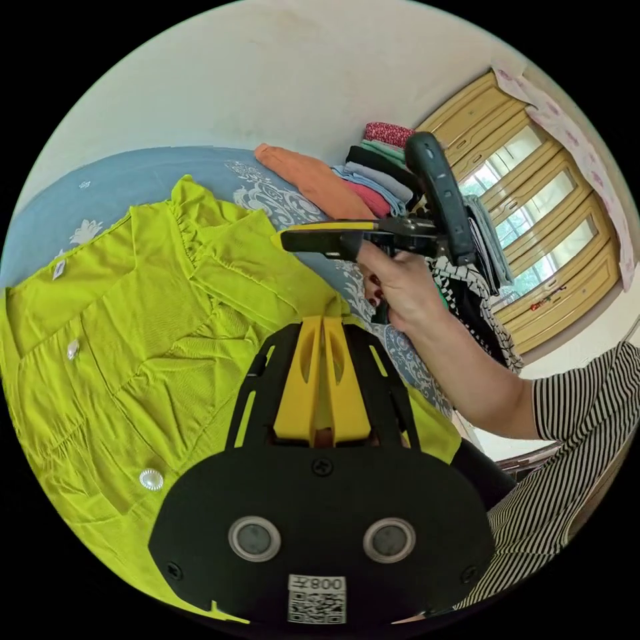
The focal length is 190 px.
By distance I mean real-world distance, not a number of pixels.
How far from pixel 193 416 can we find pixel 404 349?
1.499 feet

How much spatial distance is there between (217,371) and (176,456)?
0.369 ft

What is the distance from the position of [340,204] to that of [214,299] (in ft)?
1.658

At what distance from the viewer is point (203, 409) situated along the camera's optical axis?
6.83 inches

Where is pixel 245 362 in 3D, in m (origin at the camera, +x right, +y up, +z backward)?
(-0.097, -0.047, -0.224)

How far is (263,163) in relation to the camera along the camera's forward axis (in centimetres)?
51.5

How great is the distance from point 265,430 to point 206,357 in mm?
183

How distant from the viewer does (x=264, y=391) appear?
2.94 inches

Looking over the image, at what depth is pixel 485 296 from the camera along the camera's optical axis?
14.36 inches

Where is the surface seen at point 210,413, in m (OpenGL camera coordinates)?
(-0.125, -0.099, -0.175)

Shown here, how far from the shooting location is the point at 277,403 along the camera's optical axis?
71mm

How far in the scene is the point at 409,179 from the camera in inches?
30.32

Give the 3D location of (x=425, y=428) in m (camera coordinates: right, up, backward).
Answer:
(0.230, -0.230, -0.346)

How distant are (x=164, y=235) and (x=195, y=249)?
0.210 feet

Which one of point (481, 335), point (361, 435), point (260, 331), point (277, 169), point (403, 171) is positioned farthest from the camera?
point (403, 171)

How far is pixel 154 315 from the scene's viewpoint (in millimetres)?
177

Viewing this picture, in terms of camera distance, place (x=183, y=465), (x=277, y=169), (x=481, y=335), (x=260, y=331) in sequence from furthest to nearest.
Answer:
(x=277, y=169), (x=481, y=335), (x=260, y=331), (x=183, y=465)

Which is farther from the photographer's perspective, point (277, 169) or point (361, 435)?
point (277, 169)

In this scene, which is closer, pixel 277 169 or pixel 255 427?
pixel 255 427

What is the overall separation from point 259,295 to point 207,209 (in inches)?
8.71

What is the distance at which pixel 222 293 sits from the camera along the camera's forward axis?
21.6 cm

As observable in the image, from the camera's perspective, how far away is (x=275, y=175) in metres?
0.525

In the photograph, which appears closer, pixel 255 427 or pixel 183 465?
pixel 255 427
